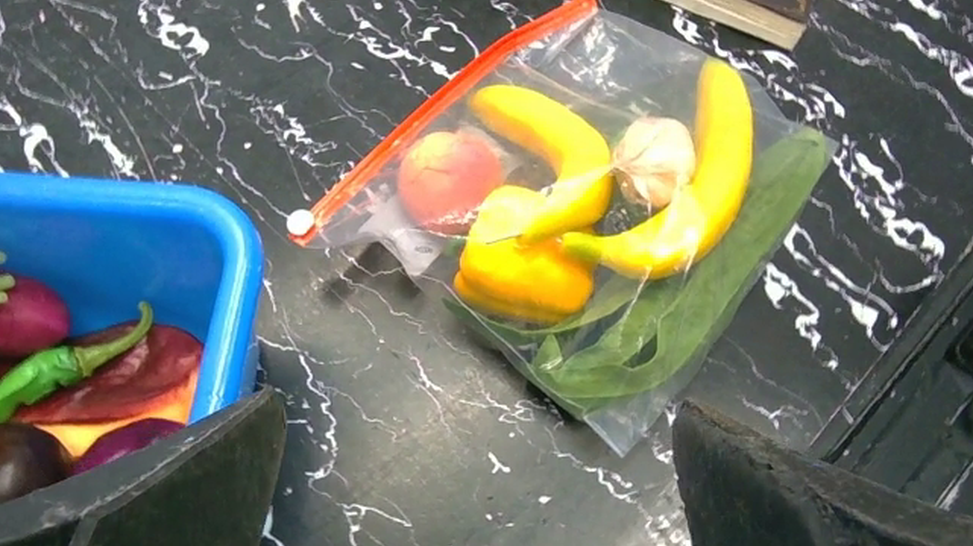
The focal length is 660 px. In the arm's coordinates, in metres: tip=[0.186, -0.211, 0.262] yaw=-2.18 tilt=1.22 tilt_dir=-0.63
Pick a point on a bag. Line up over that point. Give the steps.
Bag: pixel (582, 193)
Where the gripper would land: (454, 499)
Gap right in the image ~ 0.064 m
Gap up in the image ~ 0.152 m
Image right, in the arm's axes = (cos(yaw), sin(yaw)) = (cos(-2.18), sin(-2.18)) = (-0.572, -0.820)
Image up, in the arm's axes = (-sin(yaw), cos(yaw)) = (0.820, -0.572)
Move = gap right * image right + gap up * image up = 0.064 * (-0.572, -0.820) + 0.152 * (0.820, -0.572) = (0.088, -0.139) m
Goal = tip + move = (0.186, -0.211) + (0.088, -0.139) = (0.274, -0.350) m
Length of the move = sqrt(0.088**2 + (-0.139)**2) = 0.165 m
Lined up before the move (within 0.02 m)? 0.165 >= 0.02, so no
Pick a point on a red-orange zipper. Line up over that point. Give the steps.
Red-orange zipper: pixel (577, 8)
Where the gripper would land: (454, 499)
Gap right in the image ~ 0.074 m
Gap up in the image ~ 0.309 m
Image right, in the arm's axes = (cos(yaw), sin(yaw)) = (cos(-2.18), sin(-2.18)) = (-0.572, -0.820)
Image up, in the arm's axes = (-sin(yaw), cos(yaw)) = (0.820, -0.572)
Move = gap right * image right + gap up * image up = 0.074 * (-0.572, -0.820) + 0.309 * (0.820, -0.572) = (0.211, -0.237) m
Goal = tip + move = (0.186, -0.211) + (0.211, -0.237) = (0.397, -0.448) m
Length of the move = sqrt(0.211**2 + (-0.237)**2) = 0.317 m
Lined up before the move (within 0.02 m)? 0.317 >= 0.02, so no
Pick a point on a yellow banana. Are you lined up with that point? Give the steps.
Yellow banana: pixel (653, 251)
Where the gripper would land: (454, 499)
Gap right in the image ~ 0.101 m
Gap up in the image ~ 0.119 m
Image right, in the arm's axes = (cos(yaw), sin(yaw)) = (cos(-2.18), sin(-2.18)) = (-0.572, -0.820)
Image up, in the arm's axes = (-sin(yaw), cos(yaw)) = (0.820, -0.572)
Move = gap right * image right + gap up * image up = 0.101 * (-0.572, -0.820) + 0.119 * (0.820, -0.572) = (0.040, -0.151) m
Goal = tip + move = (0.186, -0.211) + (0.040, -0.151) = (0.226, -0.362) m
Length of the move = sqrt(0.040**2 + (-0.151)**2) = 0.156 m
Lined up (within 0.02 m)? 0.156 >= 0.02, so no
